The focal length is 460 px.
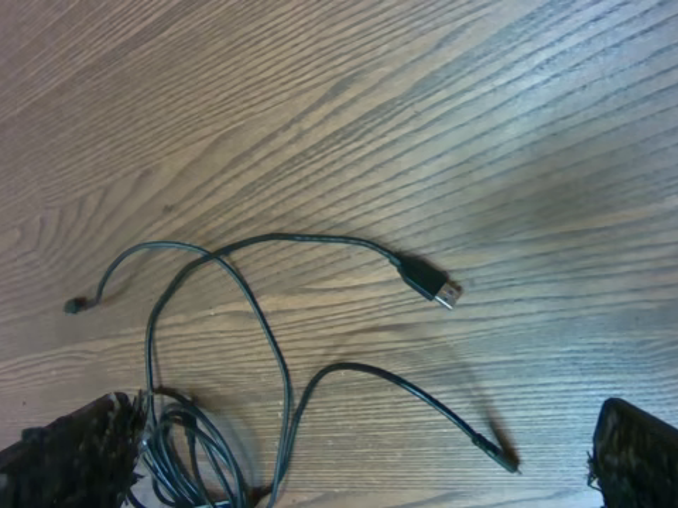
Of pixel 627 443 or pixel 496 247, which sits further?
pixel 496 247

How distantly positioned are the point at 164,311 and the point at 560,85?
1.106 ft

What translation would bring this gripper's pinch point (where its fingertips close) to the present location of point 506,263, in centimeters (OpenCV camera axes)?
(9.1, -2.9, 16.6)

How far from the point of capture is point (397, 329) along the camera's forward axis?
0.301 metres

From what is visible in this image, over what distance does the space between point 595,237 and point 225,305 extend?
0.264 m

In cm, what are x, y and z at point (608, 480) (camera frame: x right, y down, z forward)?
(5.4, 4.5, 8.7)

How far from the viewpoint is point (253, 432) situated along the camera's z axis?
0.381 m

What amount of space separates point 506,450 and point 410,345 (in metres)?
0.091

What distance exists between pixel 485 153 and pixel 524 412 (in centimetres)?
16.0

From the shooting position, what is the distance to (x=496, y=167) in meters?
0.251

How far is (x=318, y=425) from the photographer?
1.148 ft

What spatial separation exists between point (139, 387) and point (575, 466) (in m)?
0.365

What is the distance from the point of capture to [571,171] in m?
0.234

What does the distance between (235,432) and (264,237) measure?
17.5 cm

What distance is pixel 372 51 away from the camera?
10.57 inches

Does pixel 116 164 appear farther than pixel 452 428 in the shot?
Yes

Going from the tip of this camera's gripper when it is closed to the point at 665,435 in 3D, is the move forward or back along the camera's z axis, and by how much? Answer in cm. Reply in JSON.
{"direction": "back", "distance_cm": 2.3}

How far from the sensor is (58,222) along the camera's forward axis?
430mm

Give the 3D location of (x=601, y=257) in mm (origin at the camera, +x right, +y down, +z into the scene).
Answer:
(142, 2, 237)

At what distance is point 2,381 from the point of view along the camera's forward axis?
53.5 centimetres

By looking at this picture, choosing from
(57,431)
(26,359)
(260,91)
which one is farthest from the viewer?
(26,359)

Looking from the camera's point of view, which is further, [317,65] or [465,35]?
[317,65]

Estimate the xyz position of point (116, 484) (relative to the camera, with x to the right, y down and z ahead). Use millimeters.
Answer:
(-41, 43, 88)

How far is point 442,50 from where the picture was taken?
25.0 cm

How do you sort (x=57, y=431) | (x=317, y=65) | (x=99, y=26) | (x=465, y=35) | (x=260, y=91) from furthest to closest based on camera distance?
(x=99, y=26)
(x=260, y=91)
(x=317, y=65)
(x=465, y=35)
(x=57, y=431)

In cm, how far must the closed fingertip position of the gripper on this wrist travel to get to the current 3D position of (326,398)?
25.6

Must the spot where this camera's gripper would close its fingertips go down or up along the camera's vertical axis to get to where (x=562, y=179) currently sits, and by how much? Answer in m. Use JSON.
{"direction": "up", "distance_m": 0.074}
